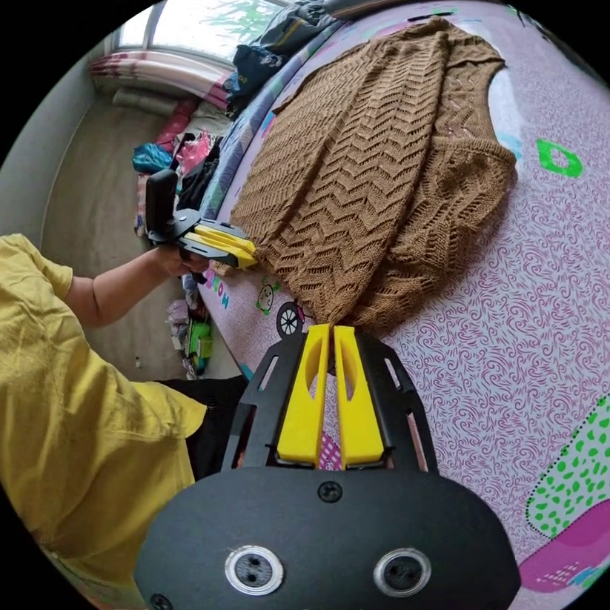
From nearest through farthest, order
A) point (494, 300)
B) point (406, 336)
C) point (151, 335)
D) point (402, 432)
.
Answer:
point (402, 432), point (494, 300), point (406, 336), point (151, 335)

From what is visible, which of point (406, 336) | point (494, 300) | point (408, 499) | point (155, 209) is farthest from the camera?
point (155, 209)

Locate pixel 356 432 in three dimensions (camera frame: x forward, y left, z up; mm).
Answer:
(59, -16, -42)

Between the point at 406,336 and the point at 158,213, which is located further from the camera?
the point at 158,213

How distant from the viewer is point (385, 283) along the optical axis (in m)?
0.15

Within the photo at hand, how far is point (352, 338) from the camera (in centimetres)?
10.3

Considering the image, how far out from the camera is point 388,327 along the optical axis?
15.5cm

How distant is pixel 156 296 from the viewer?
214.4 centimetres

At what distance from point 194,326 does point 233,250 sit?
7.468 feet

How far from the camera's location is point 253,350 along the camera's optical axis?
1.000 ft

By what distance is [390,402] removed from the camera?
0.219 ft

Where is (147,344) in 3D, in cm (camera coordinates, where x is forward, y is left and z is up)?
(213.5, 193.3, -41.5)

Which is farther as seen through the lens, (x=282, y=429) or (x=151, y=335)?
(x=151, y=335)

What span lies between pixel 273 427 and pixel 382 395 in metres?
0.04

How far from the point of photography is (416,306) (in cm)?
13.9

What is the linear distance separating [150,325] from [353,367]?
2785 mm

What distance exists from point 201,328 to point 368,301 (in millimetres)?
2439

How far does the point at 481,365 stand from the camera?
0.324ft

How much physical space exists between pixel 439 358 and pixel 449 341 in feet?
0.05

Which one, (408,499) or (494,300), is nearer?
(408,499)

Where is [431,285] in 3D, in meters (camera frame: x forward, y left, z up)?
(0.126, -0.086, 0.015)

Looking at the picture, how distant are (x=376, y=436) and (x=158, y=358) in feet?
9.67

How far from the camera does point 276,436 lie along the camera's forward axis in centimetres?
6.0
